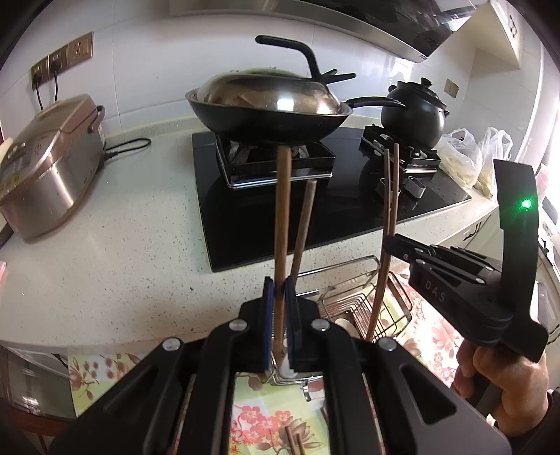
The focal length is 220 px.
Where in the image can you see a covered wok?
[270,105]

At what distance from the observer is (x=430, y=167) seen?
54.5cm

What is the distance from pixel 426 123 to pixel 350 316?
545mm

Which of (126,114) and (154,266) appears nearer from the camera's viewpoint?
(154,266)

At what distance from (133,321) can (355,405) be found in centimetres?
25.1

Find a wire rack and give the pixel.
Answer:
(354, 301)

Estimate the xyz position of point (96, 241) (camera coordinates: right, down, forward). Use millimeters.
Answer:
(-300, 17, 259)

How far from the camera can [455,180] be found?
1.818 ft

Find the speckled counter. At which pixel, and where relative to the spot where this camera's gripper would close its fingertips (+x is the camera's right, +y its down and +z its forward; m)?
[123, 228], offset (-0.254, -0.039, 0.155)

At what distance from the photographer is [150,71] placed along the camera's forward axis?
15.67 inches

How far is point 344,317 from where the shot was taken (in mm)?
285

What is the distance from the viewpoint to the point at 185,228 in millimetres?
300

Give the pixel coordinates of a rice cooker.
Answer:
(46, 165)

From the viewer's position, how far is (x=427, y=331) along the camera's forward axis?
0.307 m

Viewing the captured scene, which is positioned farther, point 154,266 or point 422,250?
point 154,266

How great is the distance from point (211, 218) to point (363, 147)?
19.83 inches

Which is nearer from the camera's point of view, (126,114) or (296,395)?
(296,395)

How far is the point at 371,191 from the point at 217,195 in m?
0.301

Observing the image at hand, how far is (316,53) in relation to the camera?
1.721ft

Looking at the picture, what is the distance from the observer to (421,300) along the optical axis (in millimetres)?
356

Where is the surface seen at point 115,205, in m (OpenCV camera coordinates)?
(-0.307, -0.047, 0.318)
